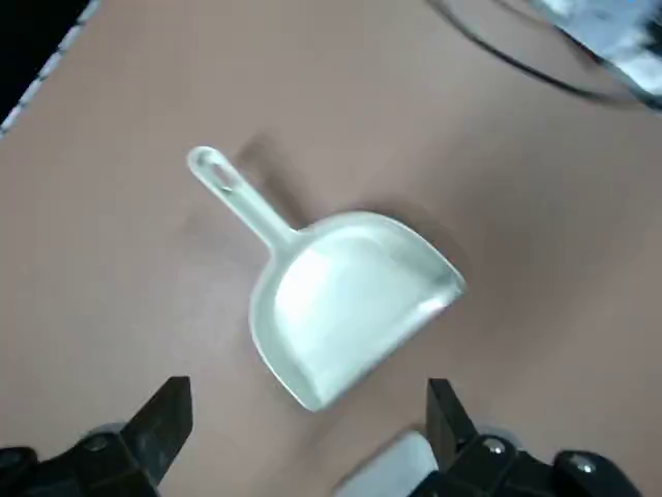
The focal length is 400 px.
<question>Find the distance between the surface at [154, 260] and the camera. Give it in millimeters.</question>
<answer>472</answer>
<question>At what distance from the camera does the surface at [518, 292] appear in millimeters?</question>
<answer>456</answer>
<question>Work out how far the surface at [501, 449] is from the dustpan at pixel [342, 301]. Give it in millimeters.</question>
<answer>373</answer>
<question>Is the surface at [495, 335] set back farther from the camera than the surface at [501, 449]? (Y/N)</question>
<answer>Y.</answer>
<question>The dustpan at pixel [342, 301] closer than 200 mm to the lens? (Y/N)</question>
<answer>N.</answer>
